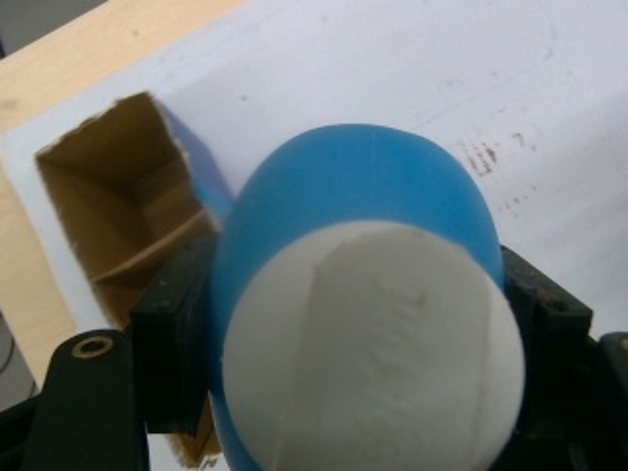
Of the two, the bottle at pixel (352, 285) and the surface at (609, 246), which one is farther back? -> The surface at (609, 246)
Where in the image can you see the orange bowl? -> Can't see any orange bowl
